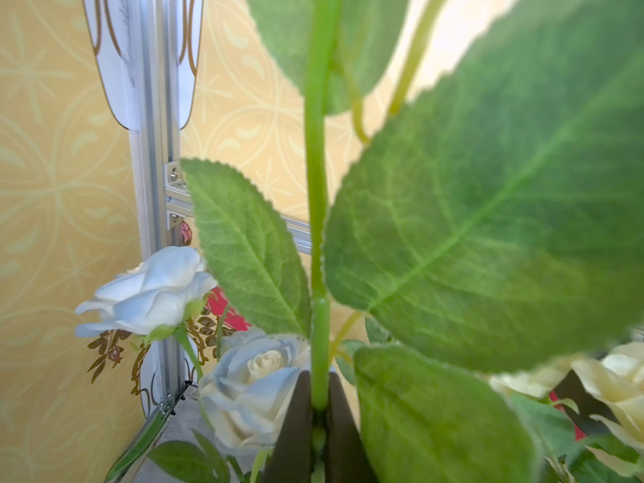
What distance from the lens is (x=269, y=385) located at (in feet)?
0.515

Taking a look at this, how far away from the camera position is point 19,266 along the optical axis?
0.775 ft

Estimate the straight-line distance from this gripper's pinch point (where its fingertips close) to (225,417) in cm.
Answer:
9.0

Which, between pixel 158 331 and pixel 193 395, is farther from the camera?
pixel 193 395

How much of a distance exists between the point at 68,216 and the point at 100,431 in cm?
33.4

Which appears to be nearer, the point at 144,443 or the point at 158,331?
the point at 158,331

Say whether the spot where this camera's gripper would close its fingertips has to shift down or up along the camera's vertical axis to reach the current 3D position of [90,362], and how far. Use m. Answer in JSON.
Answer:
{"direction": "down", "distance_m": 0.101}

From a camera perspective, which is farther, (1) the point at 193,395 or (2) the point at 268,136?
(1) the point at 193,395

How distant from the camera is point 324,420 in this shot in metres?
0.074

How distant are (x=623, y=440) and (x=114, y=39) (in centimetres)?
48.1

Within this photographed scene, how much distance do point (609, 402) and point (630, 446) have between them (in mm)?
23

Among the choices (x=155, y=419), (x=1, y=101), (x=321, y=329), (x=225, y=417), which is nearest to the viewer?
(x=321, y=329)

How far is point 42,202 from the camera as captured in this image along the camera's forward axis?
0.240 m

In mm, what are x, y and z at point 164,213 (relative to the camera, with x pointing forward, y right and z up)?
(369, -220, 37)

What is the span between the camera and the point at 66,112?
23.9 cm

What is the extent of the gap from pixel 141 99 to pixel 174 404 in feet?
1.723

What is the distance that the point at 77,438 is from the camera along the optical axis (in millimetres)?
363

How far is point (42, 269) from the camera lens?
25.8cm

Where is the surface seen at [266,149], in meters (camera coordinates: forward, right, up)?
(0.337, -0.070, 0.110)

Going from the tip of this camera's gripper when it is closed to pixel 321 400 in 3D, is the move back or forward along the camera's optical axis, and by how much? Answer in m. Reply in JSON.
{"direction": "back", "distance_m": 0.018}

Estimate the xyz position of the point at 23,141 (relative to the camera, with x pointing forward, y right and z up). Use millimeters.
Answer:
(214, -248, 77)

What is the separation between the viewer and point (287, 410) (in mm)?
78

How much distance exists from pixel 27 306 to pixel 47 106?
6.96 inches

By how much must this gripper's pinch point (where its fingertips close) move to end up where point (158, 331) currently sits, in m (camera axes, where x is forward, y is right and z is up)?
(0.075, -0.102, -0.006)

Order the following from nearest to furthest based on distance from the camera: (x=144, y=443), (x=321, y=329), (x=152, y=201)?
(x=321, y=329)
(x=152, y=201)
(x=144, y=443)

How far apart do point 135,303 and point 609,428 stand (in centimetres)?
28.9

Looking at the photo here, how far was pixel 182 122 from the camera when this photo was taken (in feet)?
1.120
